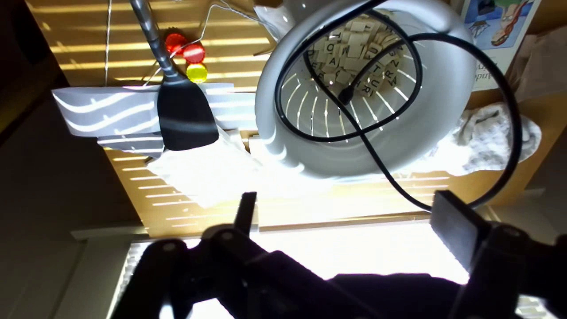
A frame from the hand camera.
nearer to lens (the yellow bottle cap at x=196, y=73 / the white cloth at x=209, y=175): yellow bottle cap
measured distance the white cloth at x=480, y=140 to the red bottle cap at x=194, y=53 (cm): 51.1
